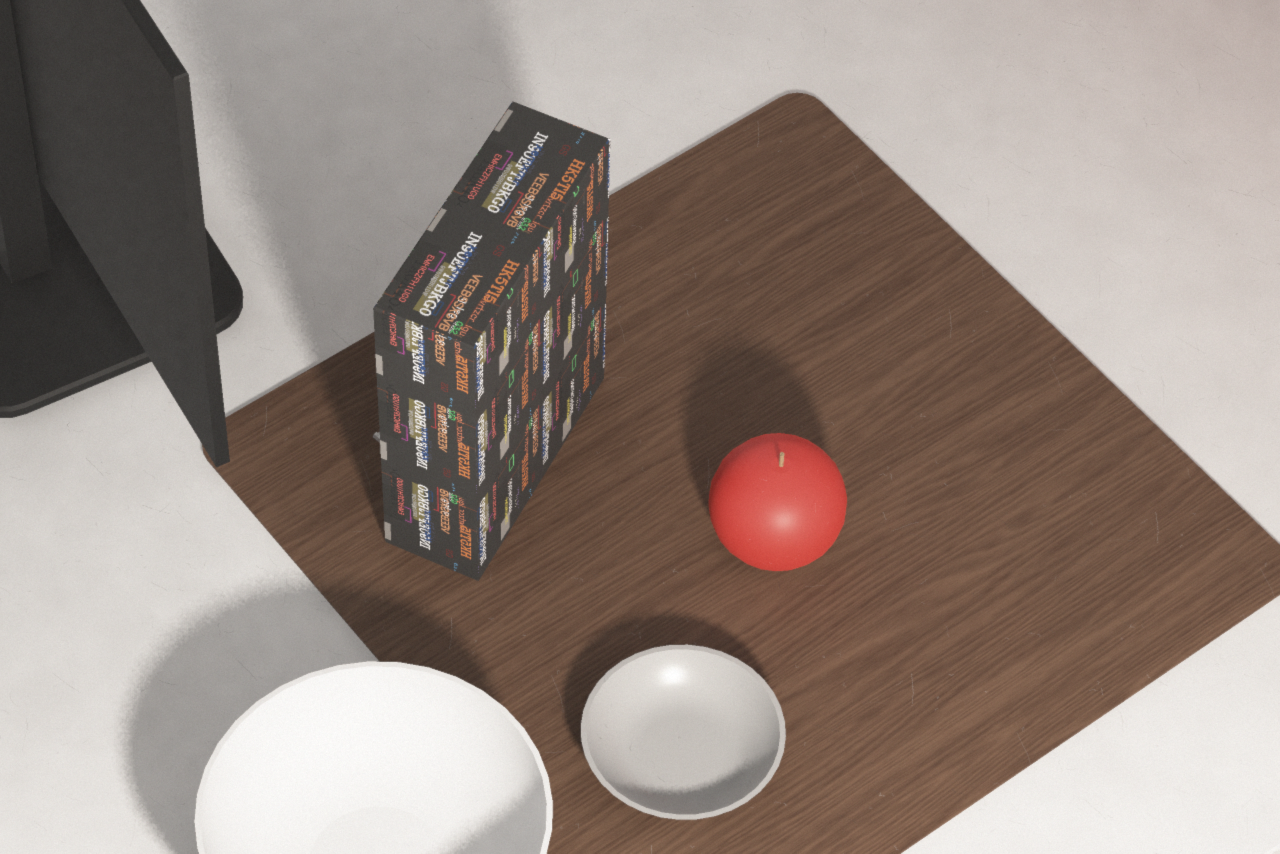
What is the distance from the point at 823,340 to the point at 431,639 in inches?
11.81

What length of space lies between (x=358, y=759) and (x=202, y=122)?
0.46m

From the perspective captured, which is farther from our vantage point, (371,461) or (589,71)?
(589,71)

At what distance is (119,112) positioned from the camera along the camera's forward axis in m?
1.93

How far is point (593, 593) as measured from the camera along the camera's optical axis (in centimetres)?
211.2

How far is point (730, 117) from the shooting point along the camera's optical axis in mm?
2318

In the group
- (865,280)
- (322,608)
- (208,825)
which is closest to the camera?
(208,825)

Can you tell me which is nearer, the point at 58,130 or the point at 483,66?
the point at 58,130

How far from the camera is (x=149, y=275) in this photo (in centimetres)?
201.3

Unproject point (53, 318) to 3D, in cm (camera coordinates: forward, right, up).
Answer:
(220.5, -33.3, 6.2)

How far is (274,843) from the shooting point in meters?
2.01

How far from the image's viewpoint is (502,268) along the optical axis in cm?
197.5

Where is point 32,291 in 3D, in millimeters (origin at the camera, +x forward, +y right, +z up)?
(2216, -347, 77)

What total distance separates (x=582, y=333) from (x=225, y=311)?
22.4 cm

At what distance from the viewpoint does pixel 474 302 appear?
6.438 ft

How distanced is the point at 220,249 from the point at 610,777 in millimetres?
428

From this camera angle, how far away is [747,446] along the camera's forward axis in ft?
6.88
